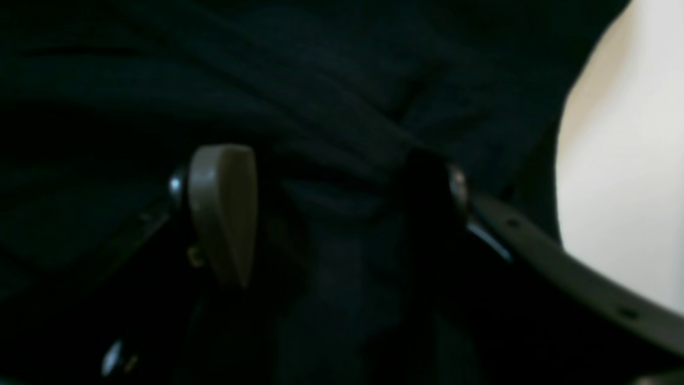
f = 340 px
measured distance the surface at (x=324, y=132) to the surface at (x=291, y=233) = 4 cm
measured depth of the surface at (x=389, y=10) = 13 cm
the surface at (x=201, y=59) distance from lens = 12 cm
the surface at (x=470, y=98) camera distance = 13 cm
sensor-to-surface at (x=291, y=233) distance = 11 cm
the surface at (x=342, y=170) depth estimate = 11 cm
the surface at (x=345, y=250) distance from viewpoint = 11 cm
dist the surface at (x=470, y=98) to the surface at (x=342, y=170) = 6 cm
